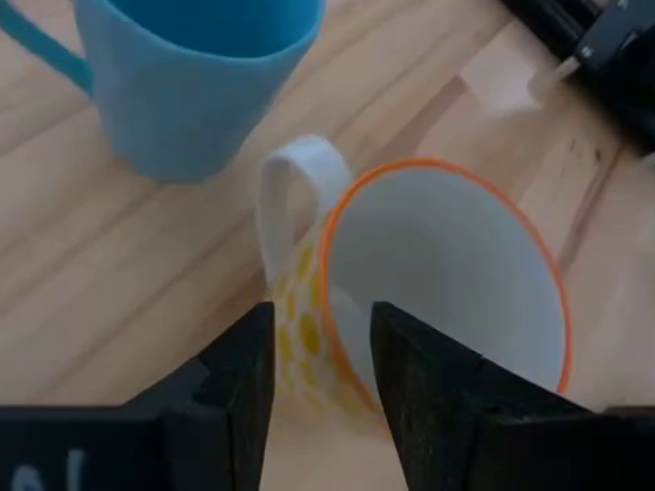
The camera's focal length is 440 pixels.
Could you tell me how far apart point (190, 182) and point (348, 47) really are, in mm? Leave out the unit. 156
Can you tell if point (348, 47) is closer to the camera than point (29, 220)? no
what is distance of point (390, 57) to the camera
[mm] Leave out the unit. 314
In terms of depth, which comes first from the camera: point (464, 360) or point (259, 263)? point (464, 360)
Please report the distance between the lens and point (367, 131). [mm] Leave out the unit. 281
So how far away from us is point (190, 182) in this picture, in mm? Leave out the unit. 217
